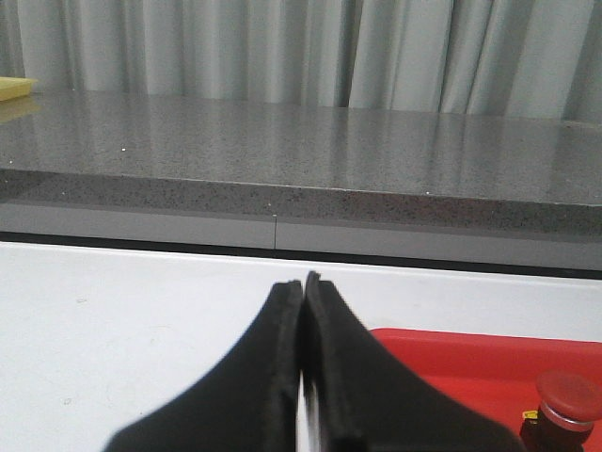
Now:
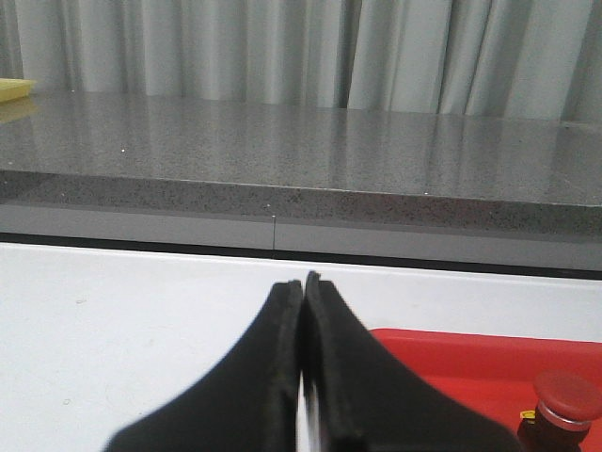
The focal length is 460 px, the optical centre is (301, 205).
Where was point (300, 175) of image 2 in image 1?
[301, 174]
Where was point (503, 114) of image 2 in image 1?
[505, 113]
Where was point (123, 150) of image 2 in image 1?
[124, 149]
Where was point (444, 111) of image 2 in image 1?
[445, 110]
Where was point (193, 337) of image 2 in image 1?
[194, 336]
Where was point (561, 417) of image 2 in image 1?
[563, 417]
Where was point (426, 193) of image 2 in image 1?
[428, 192]
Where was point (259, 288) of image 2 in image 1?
[259, 288]
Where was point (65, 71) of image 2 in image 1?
[66, 70]
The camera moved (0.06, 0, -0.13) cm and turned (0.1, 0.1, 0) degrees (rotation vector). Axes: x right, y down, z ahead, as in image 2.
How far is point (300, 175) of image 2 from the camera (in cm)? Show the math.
Match in image 1: (301, 174)
Lens distortion: small
Corrected for the turn = (301, 174) rotated by (-0.1, -0.1, 0) degrees = (300, 175)
Shift in x = 300 - 300 = 0 px, too small to triangulate
Depth ≈ 58.4 cm
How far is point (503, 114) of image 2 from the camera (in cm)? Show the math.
Match in image 1: (505, 113)
Lens distortion: small
Corrected for the turn = (505, 113) rotated by (-0.1, -0.1, 0) degrees = (504, 114)
Shift in x = 504 - 503 = 1 px, too small to triangulate
Depth ≈ 116.6 cm
